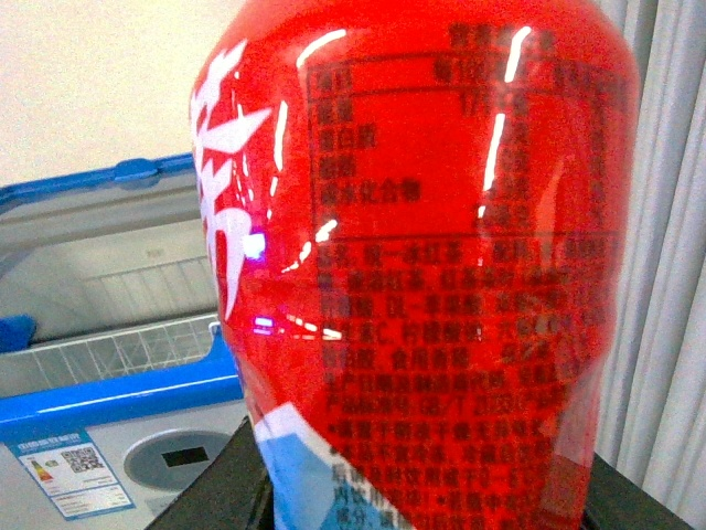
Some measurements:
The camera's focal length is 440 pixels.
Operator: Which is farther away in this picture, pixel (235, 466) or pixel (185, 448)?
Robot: Of pixel (235, 466) and pixel (185, 448), the camera is farther from pixel (185, 448).
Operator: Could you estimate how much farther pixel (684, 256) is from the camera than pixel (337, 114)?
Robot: Pixel (684, 256) is farther from the camera than pixel (337, 114) by 12.6 inches.
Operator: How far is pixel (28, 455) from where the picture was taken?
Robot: The camera is separated from pixel (28, 455) by 15.2 inches.
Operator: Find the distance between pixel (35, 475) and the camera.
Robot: From the viewpoint of this photo, pixel (35, 475) is 15.7 inches away.
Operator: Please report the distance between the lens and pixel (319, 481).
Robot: Seen from the camera, pixel (319, 481) lies at a depth of 2.4 inches.
